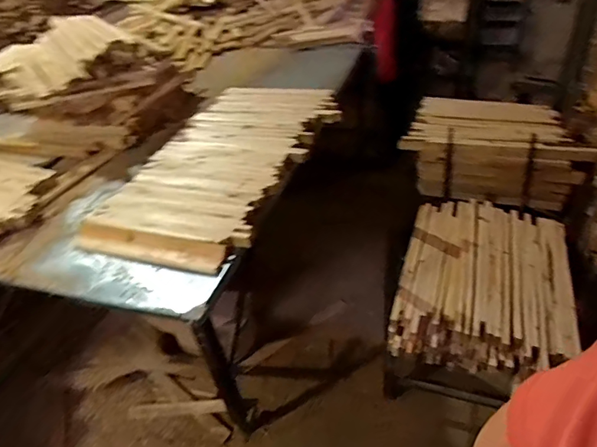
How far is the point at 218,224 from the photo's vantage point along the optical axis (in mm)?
1302

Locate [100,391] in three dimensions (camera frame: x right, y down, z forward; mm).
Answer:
(-706, 602, 1667)

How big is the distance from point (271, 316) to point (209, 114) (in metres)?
0.977

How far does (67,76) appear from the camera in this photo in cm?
170.1

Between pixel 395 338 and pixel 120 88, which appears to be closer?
pixel 395 338

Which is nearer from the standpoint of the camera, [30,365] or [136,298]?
[136,298]

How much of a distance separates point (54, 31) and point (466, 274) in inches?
72.21

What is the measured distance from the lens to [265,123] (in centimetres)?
174.4

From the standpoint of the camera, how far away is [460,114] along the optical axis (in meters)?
1.618

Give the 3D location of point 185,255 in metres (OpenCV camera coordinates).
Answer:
(-0.302, 0.086, 1.238)

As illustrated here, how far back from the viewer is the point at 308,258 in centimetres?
222.3

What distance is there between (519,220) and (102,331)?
4.895ft

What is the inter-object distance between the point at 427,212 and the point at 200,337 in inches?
30.30

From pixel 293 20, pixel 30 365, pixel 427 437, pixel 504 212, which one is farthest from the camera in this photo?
pixel 293 20

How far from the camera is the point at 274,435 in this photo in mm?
1495

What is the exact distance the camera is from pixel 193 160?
156.2 cm

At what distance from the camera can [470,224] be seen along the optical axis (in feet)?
4.220

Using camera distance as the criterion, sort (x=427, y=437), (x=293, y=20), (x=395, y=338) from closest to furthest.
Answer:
(x=395, y=338) → (x=427, y=437) → (x=293, y=20)

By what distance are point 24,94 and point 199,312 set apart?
3.663 ft

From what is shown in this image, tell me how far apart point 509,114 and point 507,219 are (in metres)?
0.495

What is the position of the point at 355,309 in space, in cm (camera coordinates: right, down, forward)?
(21.7, 32.7, 171.5)

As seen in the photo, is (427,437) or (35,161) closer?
(427,437)

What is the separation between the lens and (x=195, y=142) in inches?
66.76
